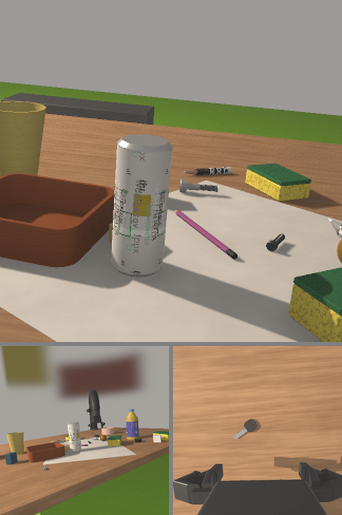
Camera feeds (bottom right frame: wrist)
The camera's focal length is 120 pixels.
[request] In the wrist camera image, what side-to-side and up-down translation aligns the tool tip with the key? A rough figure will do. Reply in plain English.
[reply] Needs 2 centimeters to the left and 5 centimeters up to point at the key.
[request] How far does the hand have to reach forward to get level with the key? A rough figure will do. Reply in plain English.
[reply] Still 4 centimeters.
